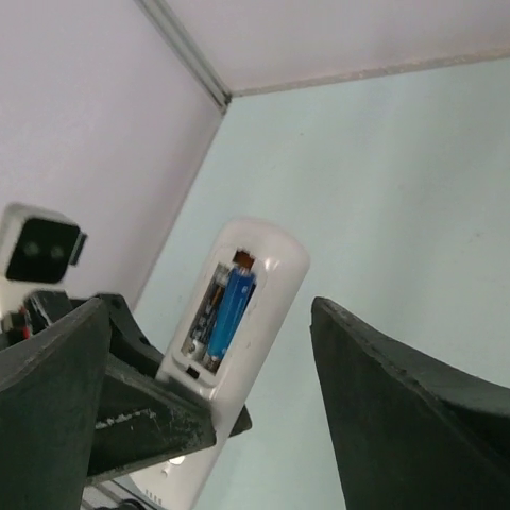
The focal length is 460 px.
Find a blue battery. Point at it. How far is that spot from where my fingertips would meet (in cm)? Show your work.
Where the fingertips would meet: pixel (210, 309), depth ≈ 14.9 cm
Blue battery: pixel (237, 292), depth ≈ 19.2 cm
Ahead = object depth − fingertip depth = 19.2 − 14.9 = 4.3 cm
Right of the fingertips ≈ 1.1 cm
Down from the fingertips ≈ -0.2 cm
Distance = √(ahead² + right² + down²) = √(4.3² + 1.1² + (-0.2)²) = 4.4 cm
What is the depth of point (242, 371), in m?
0.196
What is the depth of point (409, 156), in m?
0.622
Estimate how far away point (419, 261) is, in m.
0.542
